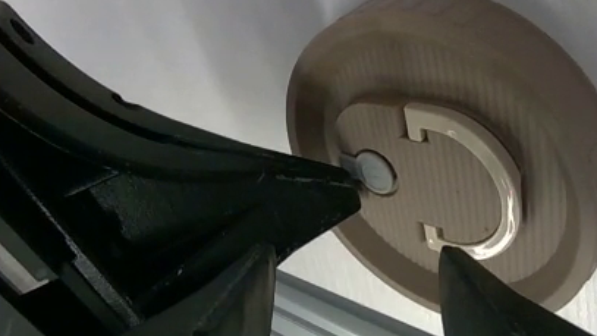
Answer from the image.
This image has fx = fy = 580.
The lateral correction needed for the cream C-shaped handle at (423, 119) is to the right.
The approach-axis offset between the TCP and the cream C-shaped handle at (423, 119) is 0.043 m.
